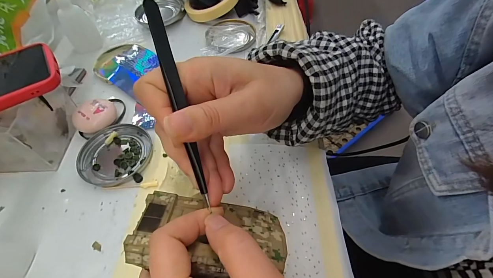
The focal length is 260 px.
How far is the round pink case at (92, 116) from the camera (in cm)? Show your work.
Edges: (72, 115), (117, 115)
True span ~ 5.6 cm
Apparent span = 117 - 72 = 45 px
Depth = focal length * true span / apparent span = 260 * 5.6 / 45 = 32.4 cm
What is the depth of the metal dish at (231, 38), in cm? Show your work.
Edges: (205, 36), (256, 36)
True span ~ 8.1 cm
Apparent span = 256 - 205 = 51 px
Depth = focal length * true span / apparent span = 260 * 8.1 / 51 = 41.3 cm
